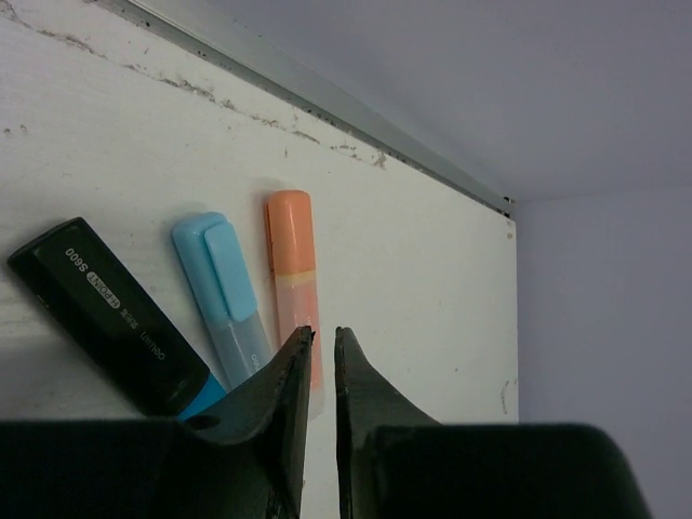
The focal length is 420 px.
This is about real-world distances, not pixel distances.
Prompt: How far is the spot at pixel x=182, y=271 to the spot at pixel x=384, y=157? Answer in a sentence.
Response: The vector from the spot at pixel x=182, y=271 to the spot at pixel x=384, y=157 has a length of 0.191 m.

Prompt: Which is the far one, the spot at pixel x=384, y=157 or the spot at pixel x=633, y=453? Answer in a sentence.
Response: Looking at the spot at pixel x=384, y=157 and the spot at pixel x=633, y=453, the one further back is the spot at pixel x=633, y=453.

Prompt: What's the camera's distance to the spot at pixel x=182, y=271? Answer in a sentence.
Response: Along the camera's viewing axis, the spot at pixel x=182, y=271 is 0.169 m out.

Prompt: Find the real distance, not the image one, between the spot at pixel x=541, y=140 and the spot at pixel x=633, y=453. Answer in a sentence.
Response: The spot at pixel x=633, y=453 lies at a distance from the spot at pixel x=541, y=140 of about 0.527 m.

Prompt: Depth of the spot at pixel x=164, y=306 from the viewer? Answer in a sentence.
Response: Measured from the camera, the spot at pixel x=164, y=306 is 0.162 m away.

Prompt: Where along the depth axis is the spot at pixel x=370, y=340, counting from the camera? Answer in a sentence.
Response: The depth of the spot at pixel x=370, y=340 is 0.291 m.

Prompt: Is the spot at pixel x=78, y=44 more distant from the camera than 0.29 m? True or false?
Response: False.

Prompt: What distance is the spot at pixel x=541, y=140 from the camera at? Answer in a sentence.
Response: Looking through the camera, the spot at pixel x=541, y=140 is about 0.382 m away.

